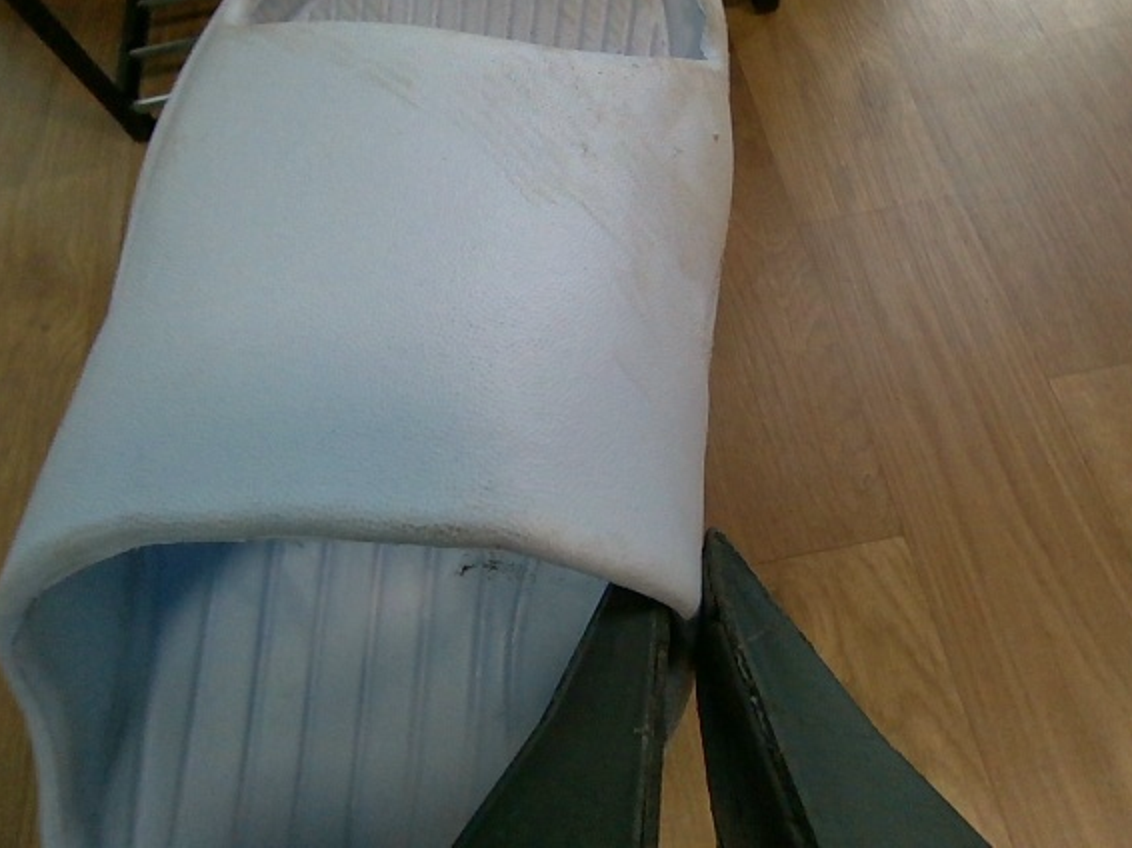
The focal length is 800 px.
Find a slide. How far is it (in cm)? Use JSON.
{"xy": [419, 267], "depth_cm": 8.4}
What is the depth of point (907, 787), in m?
0.061
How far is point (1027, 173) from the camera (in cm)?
58.7
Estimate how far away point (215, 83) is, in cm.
10.1
